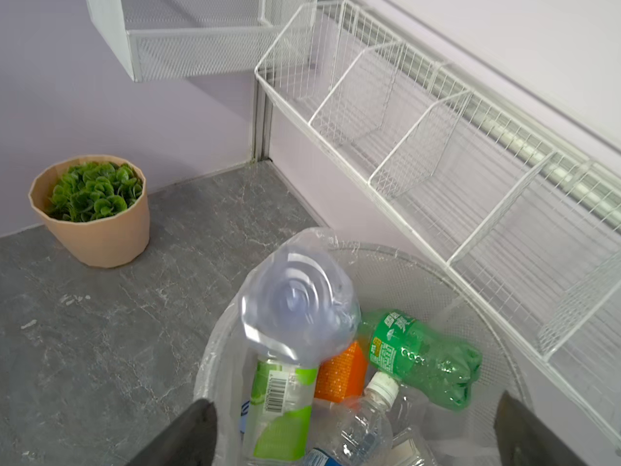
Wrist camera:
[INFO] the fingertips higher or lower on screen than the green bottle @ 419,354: Lower.
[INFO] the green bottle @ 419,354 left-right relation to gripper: Right.
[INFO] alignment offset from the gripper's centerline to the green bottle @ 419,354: 0.065 m to the right and 0.155 m down.
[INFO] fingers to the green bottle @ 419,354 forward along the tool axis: 0.170 m.
